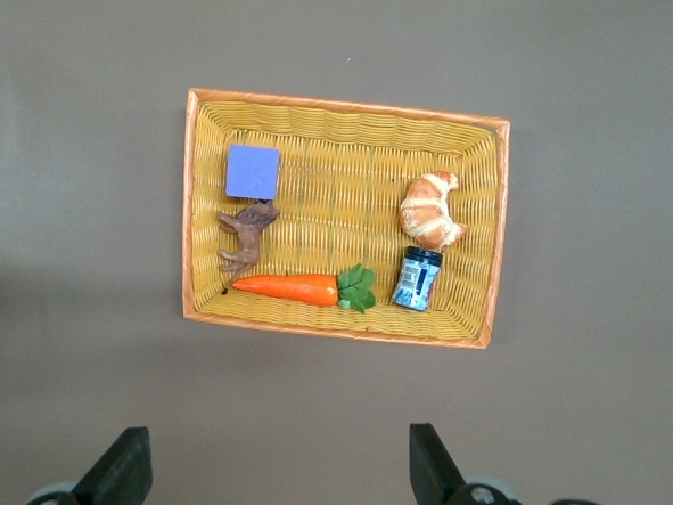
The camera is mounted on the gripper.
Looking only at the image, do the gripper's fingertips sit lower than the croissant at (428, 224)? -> Yes.
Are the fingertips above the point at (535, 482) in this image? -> Yes.
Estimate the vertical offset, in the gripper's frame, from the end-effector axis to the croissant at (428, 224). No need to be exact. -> You'd move 7 centimetres up.
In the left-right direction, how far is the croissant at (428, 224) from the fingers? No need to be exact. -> 16 centimetres right, more or less.
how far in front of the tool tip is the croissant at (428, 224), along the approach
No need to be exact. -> 40 centimetres ahead.
